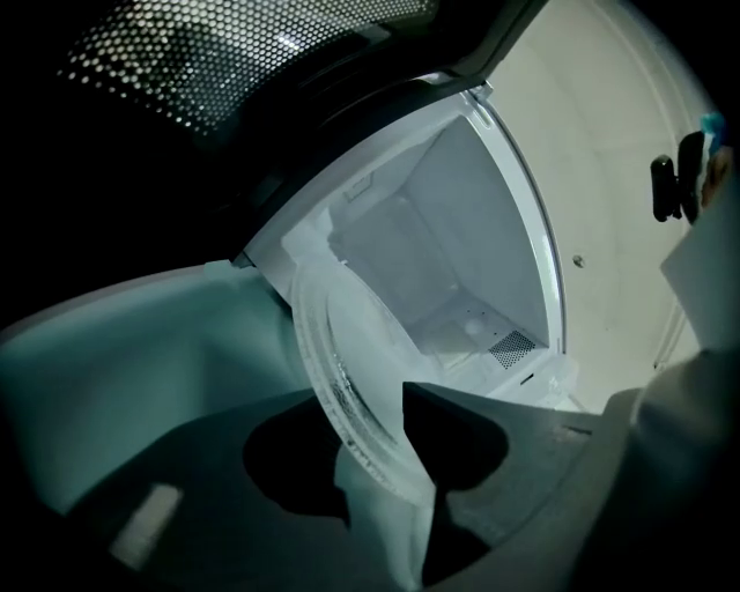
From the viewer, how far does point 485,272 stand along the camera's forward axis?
25.1cm

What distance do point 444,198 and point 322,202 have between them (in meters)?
0.188

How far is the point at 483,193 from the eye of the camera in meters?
0.137

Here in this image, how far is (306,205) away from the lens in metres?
0.107

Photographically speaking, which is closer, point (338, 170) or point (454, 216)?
point (338, 170)

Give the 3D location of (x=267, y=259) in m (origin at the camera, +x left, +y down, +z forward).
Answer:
(0.079, -0.028, 0.120)

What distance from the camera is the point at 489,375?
0.200 meters

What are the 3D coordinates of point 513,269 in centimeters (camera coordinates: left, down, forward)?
(-16.5, -3.1, 16.9)

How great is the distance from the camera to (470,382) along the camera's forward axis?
0.697 ft

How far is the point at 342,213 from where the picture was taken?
10.87 inches

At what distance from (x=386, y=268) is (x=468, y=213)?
221 millimetres

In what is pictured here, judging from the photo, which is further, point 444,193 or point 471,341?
point 471,341

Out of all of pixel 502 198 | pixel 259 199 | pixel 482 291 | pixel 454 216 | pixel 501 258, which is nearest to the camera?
pixel 259 199

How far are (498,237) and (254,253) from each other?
0.774 ft

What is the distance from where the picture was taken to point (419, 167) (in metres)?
0.201

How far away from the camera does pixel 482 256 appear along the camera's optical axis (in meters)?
0.226
